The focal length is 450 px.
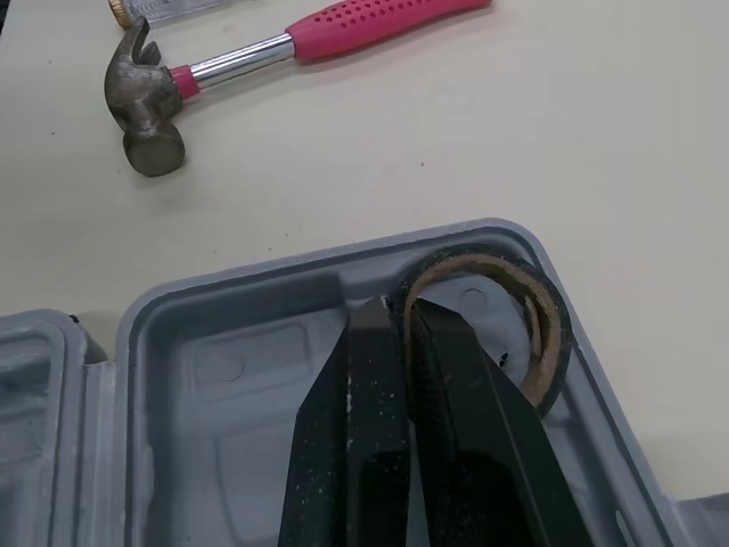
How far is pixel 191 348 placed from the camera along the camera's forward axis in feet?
0.43

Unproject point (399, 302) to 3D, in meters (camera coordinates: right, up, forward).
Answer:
(0.007, -0.006, 0.091)

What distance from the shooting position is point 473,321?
0.11 meters

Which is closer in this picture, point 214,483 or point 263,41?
point 214,483

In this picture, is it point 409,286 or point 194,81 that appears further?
point 194,81

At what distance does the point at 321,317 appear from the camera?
5.22 inches

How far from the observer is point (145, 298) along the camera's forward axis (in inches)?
4.74

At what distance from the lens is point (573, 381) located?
11.0cm

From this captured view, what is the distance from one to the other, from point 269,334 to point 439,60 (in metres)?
0.15

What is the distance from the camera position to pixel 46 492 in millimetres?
104

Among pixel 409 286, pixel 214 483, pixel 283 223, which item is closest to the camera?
pixel 409 286

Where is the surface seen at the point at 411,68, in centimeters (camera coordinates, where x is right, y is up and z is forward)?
(2.1, 9.2, 19.8)

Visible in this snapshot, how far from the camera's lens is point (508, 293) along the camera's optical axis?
100 mm

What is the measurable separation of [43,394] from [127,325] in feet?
0.10

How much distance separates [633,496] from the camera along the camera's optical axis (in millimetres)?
99

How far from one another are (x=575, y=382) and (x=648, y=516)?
31 mm

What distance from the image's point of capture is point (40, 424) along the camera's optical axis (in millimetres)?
121

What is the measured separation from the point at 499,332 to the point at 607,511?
0.05 m

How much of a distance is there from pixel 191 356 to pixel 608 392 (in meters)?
0.11

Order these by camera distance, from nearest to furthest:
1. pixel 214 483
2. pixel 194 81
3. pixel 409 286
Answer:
1. pixel 409 286
2. pixel 214 483
3. pixel 194 81

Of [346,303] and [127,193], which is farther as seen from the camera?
[127,193]

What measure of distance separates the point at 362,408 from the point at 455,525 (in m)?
0.02

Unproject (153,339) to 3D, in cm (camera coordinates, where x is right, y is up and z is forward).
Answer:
(-5.8, -1.7, 12.1)
